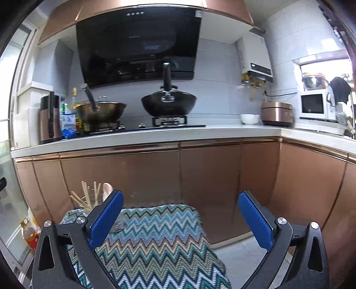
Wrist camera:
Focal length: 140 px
Input: How much distance separates the camera from the chopsticks at <85, 196>?
[A] 0.397 metres [B] 0.858 metres
Output: A
Input: Given the white bowl at <249, 119> and the spoon at <106, 188>, return the one farther from the camera.
[A] the spoon [B] the white bowl
Output: B
Input: Looking at this photo, what's the depth of the counter at <133, 135>?
[A] 0.054 metres [B] 0.113 metres [C] 0.490 metres [D] 0.235 metres
Output: C
Input: How distant is the spoon at <106, 188> from the chopsticks at <85, 196>?
[A] 0.072 metres [B] 0.276 metres [C] 0.176 metres [D] 0.113 metres
Output: D
